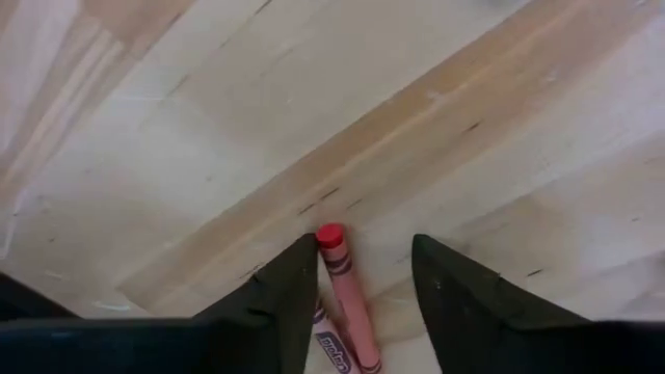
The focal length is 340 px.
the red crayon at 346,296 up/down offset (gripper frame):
down by 1.6cm
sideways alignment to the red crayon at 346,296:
left by 0.6cm
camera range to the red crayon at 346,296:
11.1cm
